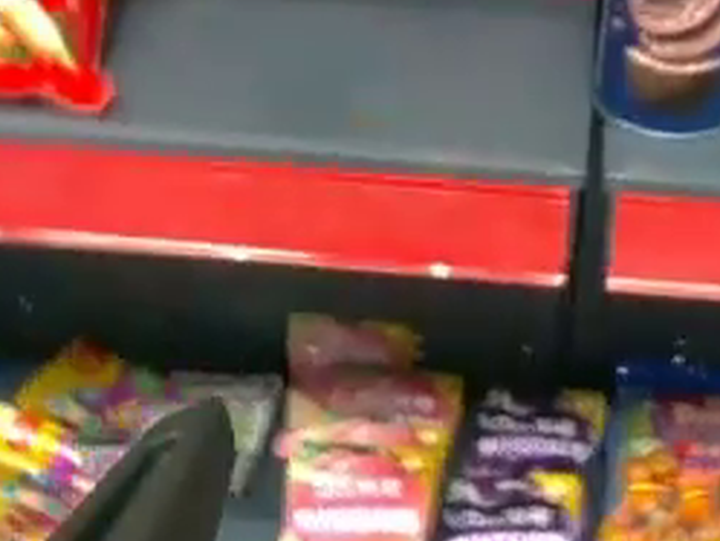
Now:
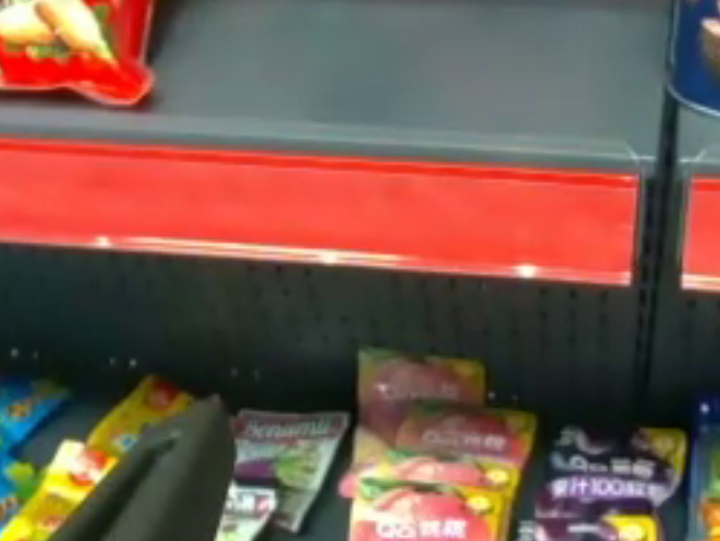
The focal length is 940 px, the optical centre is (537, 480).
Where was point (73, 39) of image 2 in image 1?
[34, 44]
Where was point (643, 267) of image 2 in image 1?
[572, 265]
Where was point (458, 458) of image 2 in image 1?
[390, 419]
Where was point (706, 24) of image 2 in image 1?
[630, 52]
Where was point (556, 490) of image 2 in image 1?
[484, 449]
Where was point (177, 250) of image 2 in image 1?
[142, 249]
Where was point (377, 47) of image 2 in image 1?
[323, 51]
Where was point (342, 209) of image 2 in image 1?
[299, 215]
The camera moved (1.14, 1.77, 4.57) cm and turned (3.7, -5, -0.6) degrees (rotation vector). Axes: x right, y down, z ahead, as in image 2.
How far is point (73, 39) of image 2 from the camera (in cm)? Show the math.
Match in image 1: (34, 44)
Lens distortion: small
Corrected for the turn = (34, 44) rotated by (-3.7, 5, 0.6) degrees = (151, 127)
Disparity in y = 127 − 39 = 88 px
Pixels from centre = 127 − 480 = -353 px
Depth = (focal length × move down − pixels from centre × move ahead) ÷ disparity = (940 × 1.77 − (-353) × 4.57) ÷ 88 = (1663.8 − (-1613.21)) ÷ 88 = 3277.01 ÷ 88 = 37.2 cm
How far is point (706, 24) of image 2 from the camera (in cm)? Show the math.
Match in image 1: (630, 52)
Lens distortion: small
Corrected for the turn = (630, 52) rotated by (-3.7, 5, 0.6) degrees = (714, 120)
Disparity in y = 120 − 24 = 96 px
Pixels from centre = 120 − 480 = -360 px
Depth = (focal length × move down − pixels from centre × move ahead) ÷ disparity = (940 × 1.77 − (-360) × 4.57) ÷ 96 = (1663.8 − (-1645.2)) ÷ 96 = 3309 ÷ 96 = 34.5 cm
